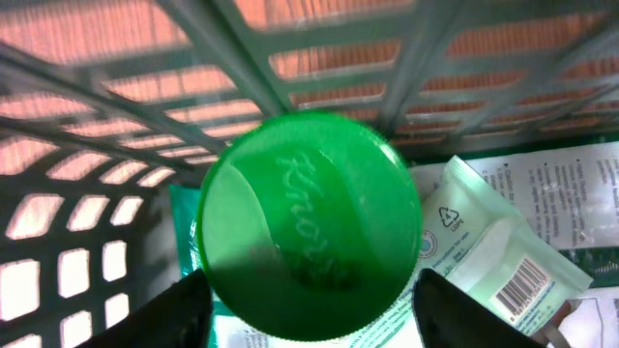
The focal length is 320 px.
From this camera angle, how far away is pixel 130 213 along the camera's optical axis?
0.162m

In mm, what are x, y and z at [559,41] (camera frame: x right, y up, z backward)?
(57, 31, -71)

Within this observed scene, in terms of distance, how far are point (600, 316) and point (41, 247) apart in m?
0.255

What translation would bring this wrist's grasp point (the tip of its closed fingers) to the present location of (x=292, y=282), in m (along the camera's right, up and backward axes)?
(-0.005, 0.003, 0.007)

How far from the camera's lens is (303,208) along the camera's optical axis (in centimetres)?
8.8

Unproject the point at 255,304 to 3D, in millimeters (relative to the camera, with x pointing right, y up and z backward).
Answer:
(-16, -37, -88)

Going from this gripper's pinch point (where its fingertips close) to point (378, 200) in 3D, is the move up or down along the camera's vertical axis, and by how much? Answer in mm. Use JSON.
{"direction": "up", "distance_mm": 27}

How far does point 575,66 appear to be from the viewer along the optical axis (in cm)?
8.5

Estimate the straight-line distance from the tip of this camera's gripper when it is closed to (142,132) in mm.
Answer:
74

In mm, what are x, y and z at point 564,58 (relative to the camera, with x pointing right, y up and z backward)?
(65, 30, -80)

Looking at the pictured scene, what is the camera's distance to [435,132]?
0.142 meters

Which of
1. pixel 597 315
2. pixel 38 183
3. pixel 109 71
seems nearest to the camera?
pixel 109 71

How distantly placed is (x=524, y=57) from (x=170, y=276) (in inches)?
7.46

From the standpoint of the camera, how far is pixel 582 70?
88 millimetres

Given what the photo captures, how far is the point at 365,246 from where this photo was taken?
0.087 meters

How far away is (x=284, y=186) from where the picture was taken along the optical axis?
0.088 metres

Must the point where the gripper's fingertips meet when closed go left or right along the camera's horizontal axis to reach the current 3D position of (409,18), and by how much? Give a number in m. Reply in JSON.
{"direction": "right", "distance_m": 0.020}

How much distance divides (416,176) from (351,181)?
9.2 centimetres

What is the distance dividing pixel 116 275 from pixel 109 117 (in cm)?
10.9

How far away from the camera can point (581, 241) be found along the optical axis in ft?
0.508

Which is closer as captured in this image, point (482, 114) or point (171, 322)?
point (171, 322)

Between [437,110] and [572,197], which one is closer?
[437,110]

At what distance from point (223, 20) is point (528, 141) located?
0.163 metres

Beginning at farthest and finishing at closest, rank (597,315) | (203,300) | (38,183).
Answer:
(597,315) → (38,183) → (203,300)

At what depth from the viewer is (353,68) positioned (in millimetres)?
77

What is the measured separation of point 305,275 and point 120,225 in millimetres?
120

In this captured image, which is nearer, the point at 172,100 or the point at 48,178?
the point at 172,100
